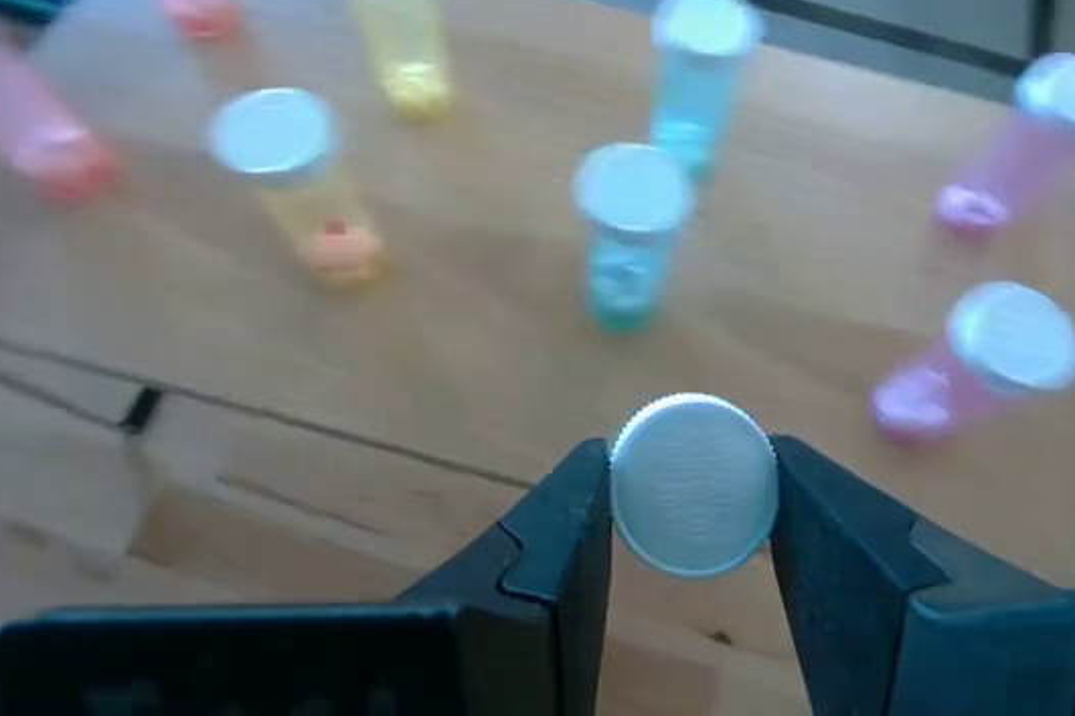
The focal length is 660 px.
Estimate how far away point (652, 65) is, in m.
0.259
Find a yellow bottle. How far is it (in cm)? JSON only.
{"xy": [418, 85], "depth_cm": 23.3}
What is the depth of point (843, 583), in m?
0.073
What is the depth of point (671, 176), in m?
0.163
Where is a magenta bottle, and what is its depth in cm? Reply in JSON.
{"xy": [1007, 359], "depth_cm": 15.1}
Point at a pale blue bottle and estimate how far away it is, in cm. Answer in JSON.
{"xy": [632, 187], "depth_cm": 16.1}
